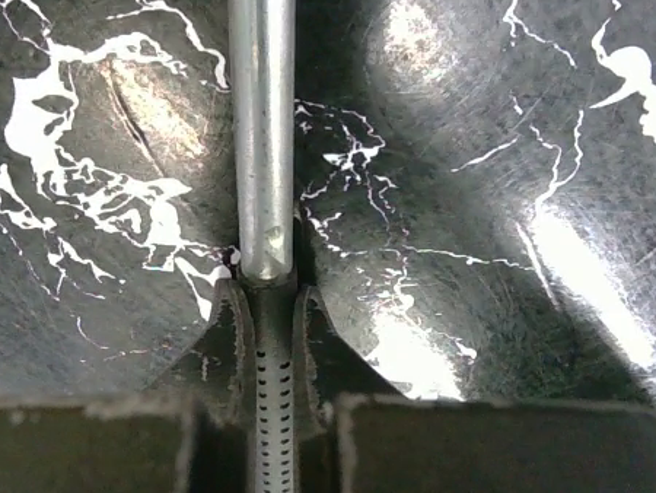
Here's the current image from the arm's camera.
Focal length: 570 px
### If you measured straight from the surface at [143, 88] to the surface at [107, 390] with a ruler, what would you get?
Roughly 0.101 m

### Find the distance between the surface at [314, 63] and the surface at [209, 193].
Roughly 0.039 m

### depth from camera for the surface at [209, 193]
Roughly 0.132 m

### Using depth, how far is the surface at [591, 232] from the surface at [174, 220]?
Roughly 0.101 m

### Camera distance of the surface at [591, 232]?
Roughly 0.143 m

